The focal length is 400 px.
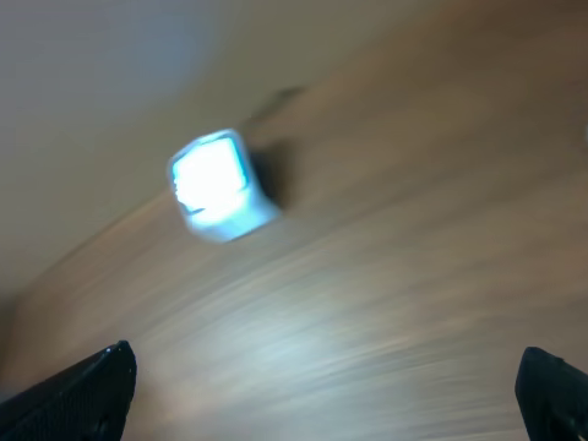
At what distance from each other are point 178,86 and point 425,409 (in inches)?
19.52

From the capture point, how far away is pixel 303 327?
0.479 m

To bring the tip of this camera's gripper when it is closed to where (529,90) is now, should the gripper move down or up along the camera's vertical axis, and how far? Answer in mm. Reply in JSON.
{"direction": "up", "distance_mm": 172}

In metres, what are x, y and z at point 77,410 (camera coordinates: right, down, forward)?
(-0.040, 0.036, 0.077)

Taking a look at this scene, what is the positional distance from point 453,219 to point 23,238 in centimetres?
79.6

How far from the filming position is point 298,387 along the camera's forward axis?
1.503 ft

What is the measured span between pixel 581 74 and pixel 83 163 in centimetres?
68.3

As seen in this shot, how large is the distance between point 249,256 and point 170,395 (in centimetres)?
22.7

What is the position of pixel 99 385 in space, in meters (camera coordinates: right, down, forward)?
(-0.039, 0.033, 0.084)

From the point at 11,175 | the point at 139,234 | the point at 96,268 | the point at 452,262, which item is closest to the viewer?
the point at 452,262

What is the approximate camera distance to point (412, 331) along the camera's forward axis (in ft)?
1.306

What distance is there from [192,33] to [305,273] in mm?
323

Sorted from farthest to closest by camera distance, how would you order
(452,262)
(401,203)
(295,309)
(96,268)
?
(96,268)
(295,309)
(401,203)
(452,262)

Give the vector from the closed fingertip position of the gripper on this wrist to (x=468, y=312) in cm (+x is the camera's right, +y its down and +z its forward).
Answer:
(16.1, 5.5, 27.5)

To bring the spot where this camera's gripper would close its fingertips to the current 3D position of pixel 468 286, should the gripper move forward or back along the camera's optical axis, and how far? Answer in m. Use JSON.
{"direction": "forward", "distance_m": 0.283}

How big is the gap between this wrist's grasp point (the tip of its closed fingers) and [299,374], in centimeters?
39.5

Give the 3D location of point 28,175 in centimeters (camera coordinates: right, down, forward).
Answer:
(-41.8, -7.1, 66.0)

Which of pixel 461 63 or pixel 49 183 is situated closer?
pixel 461 63

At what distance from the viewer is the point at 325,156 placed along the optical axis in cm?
54.1

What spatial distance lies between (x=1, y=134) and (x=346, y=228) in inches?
19.38

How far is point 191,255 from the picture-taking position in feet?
2.121

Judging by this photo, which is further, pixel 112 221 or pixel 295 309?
pixel 112 221

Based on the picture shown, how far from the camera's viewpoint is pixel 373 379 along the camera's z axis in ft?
1.337

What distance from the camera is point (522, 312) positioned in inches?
13.48

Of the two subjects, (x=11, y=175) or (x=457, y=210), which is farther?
(x=11, y=175)

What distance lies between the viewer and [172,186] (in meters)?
0.740

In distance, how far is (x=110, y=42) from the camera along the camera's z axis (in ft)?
1.587
